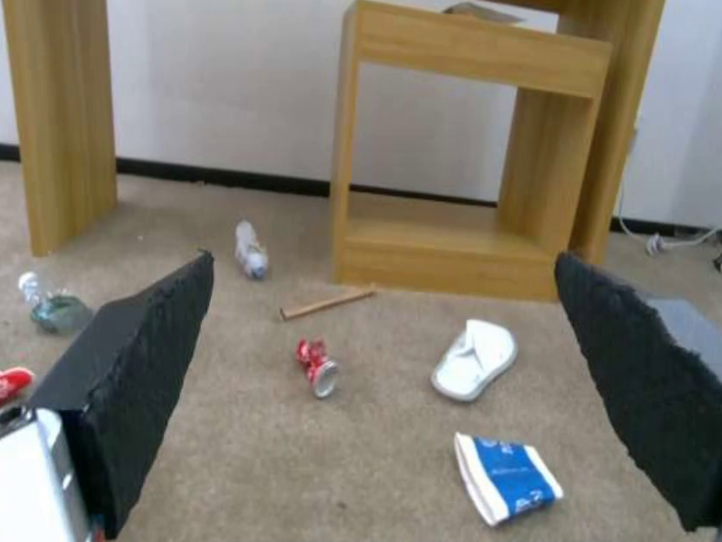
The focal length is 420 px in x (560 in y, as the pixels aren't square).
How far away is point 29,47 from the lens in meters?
0.818

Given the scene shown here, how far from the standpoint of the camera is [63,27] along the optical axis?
0.929 meters

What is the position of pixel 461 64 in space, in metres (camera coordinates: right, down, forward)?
(0.218, -0.337, 0.904)

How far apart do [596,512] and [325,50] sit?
4.256 feet

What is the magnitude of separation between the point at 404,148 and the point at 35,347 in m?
1.229

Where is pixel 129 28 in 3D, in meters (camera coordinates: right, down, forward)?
(-0.777, -0.612, 1.366)

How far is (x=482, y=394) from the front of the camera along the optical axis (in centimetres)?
72.7

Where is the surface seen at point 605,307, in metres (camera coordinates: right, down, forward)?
(0.056, 0.006, 0.095)

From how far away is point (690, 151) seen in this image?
1694mm

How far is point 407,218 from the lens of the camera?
3.833ft

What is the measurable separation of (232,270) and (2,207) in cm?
69.1

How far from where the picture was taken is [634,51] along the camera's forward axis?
938 millimetres

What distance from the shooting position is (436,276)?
1017 millimetres

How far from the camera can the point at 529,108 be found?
1.218 meters

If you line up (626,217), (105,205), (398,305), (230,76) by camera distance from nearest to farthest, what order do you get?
(398,305), (105,205), (230,76), (626,217)

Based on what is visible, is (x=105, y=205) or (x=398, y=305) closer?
(x=398, y=305)

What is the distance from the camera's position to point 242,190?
150.5cm

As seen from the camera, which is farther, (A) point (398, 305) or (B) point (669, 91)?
(B) point (669, 91)

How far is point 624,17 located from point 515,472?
2.858 feet

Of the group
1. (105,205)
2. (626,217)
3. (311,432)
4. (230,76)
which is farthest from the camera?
(626,217)

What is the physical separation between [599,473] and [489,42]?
2.180 feet

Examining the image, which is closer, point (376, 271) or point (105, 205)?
point (376, 271)

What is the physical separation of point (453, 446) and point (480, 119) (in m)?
1.190
